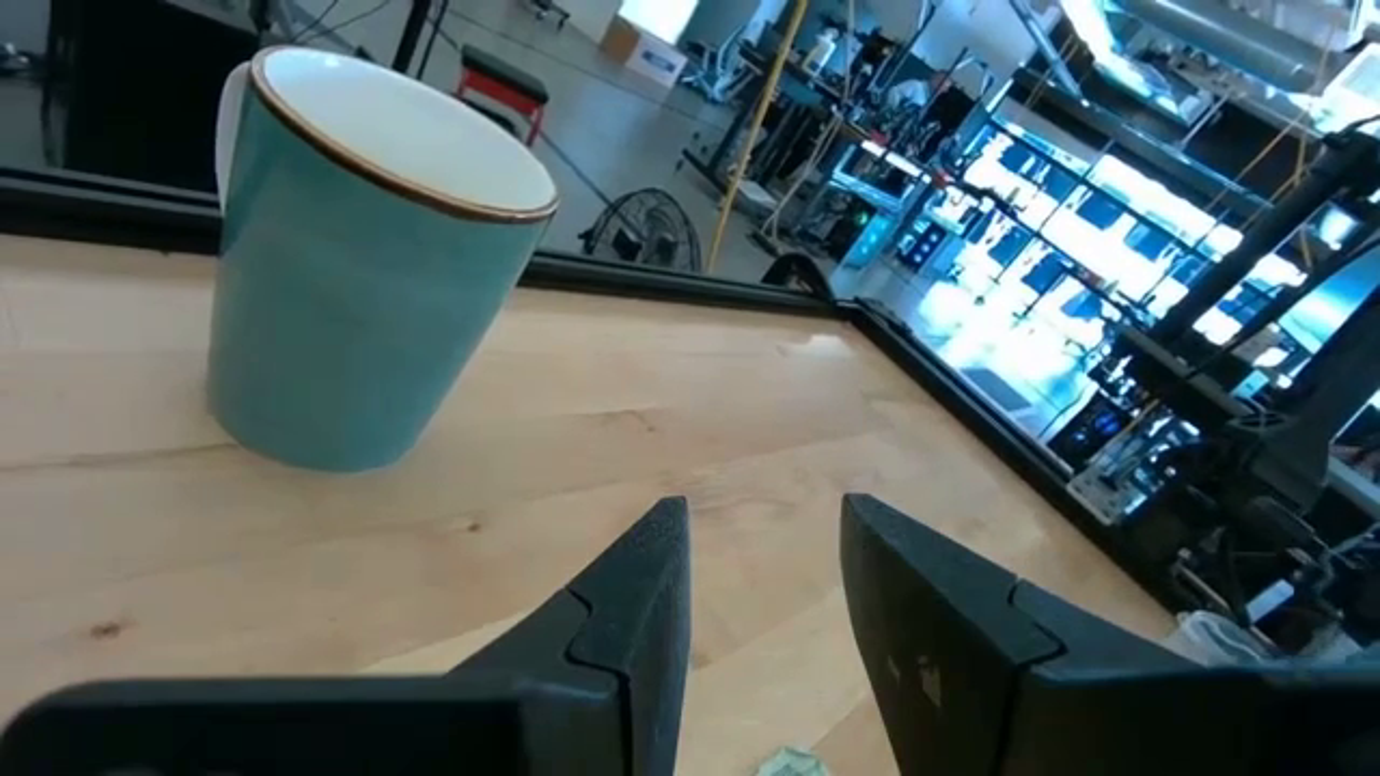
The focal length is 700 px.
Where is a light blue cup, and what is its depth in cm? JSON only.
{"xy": [391, 201], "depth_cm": 19.3}
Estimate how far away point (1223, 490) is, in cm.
60.0
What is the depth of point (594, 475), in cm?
33.7
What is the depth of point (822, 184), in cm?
404.2
